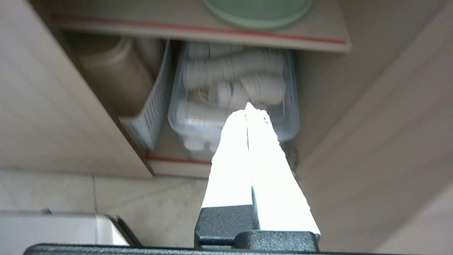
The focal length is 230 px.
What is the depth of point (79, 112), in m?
0.388
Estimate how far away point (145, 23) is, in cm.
37.6
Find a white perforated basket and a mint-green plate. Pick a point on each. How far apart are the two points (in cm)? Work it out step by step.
White perforated basket: pixel (142, 125), depth ≈ 59.1 cm
Mint-green plate: pixel (253, 14), depth ≈ 41.1 cm
Gap in the image plane ≈ 33.4 cm
Depth gap = 59.1 - 41.1 = 18.0 cm
Distance = sqrt(gap in the image plane^2 + depth gap^2) = sqrt(33.4^2 + 18.0^2) = 37.9 cm
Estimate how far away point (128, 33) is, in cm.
38.3
